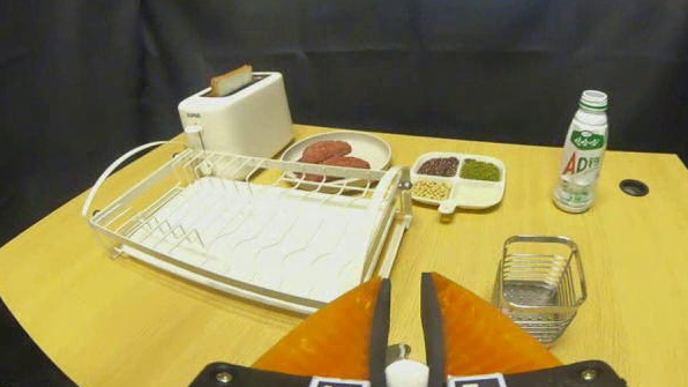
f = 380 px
> What is the distance between the camera and the drink bottle near [582, 153], in inches?
approx. 16.8in
> What is the distance between the camera and pixel [162, 320], in inches?
approx. 15.3in
> What is the distance between the camera and pixel [224, 27], in inches?
approx. 34.7in
> What is the distance between the camera and the white toaster near [237, 117], in inches?
approx. 23.8in
